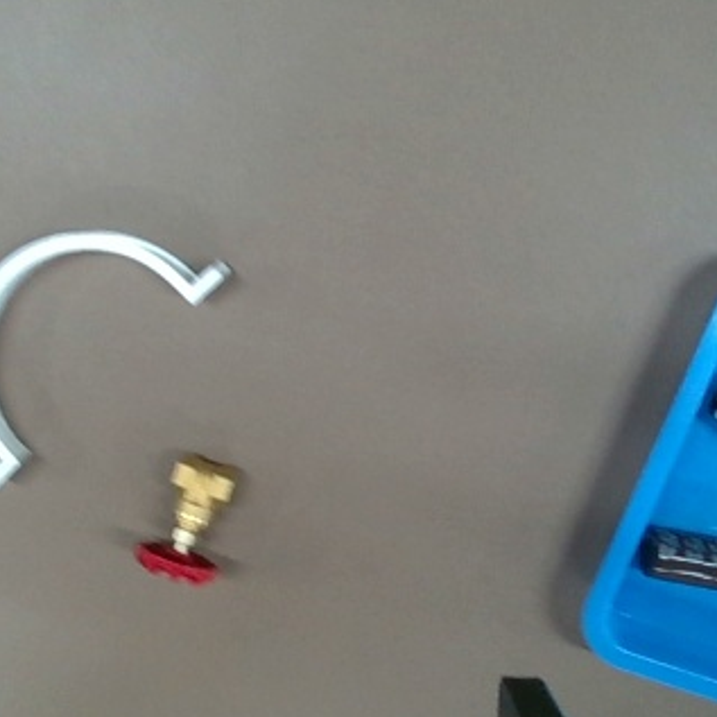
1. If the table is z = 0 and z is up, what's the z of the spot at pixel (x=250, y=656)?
It's 0.0 inches up.
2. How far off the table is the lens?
The camera is at 20.9 inches.
